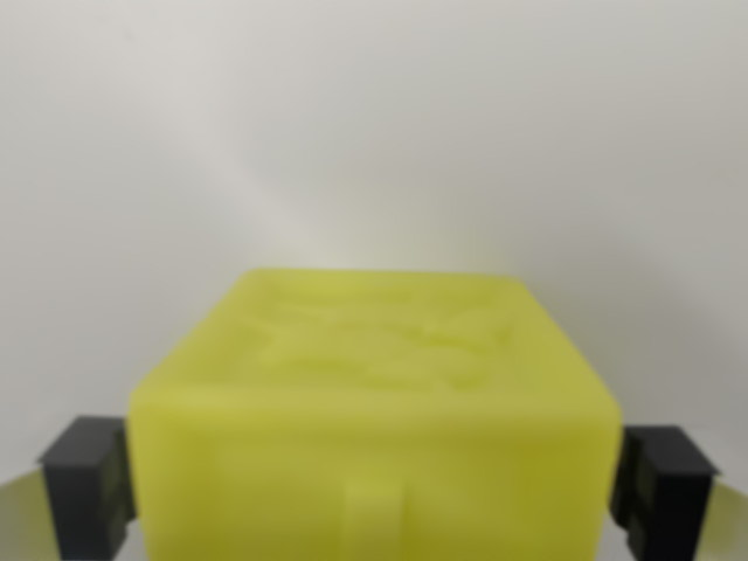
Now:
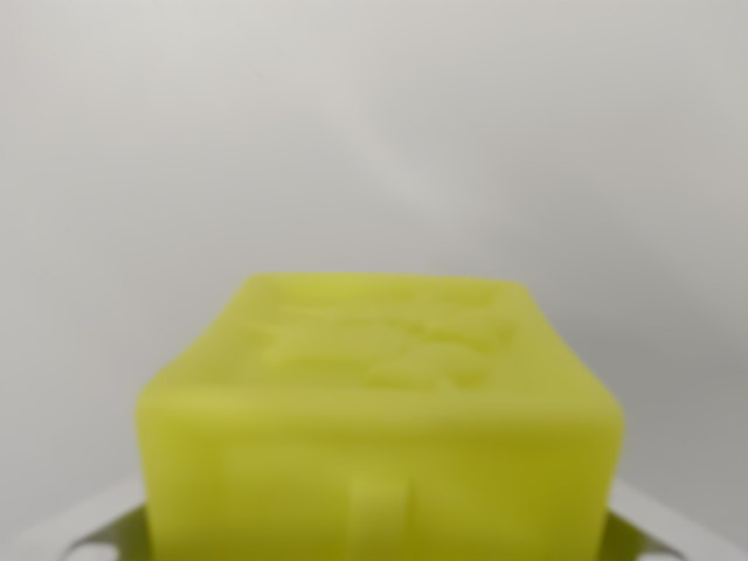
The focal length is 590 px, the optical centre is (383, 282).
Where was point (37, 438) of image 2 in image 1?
out of view
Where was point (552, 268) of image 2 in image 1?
[713, 410]
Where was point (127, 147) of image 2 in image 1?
out of view
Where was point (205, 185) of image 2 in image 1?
[29, 256]
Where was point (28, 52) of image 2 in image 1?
out of view
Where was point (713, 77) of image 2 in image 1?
out of view
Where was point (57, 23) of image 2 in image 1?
out of view
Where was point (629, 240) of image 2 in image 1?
out of view
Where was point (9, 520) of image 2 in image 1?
out of view
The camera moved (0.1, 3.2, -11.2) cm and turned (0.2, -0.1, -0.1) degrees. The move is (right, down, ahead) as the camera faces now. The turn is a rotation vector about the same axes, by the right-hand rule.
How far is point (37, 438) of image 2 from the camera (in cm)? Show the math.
Same point in image 1: out of view, so can't triangulate
Depth ≈ 25.6 cm
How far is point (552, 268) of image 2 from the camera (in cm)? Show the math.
Same point in image 1: (713, 410)
Lens distortion: small
With the camera's turn undone = (713, 410) rotated by (-0.2, 0.1, 0.1) degrees = (714, 413)
Disparity in x = 714 − 552 = 162 px
Pixels from centre = 714 − 383 = 331 px
Depth = (focal length × move right − pixels from centre × move ahead) / disparity = (590 × 0.1 − 331 × (-11.2)) / 162 = (59 − (-3707.2)) / 162 = 3766.2 / 162 = 23.2 cm
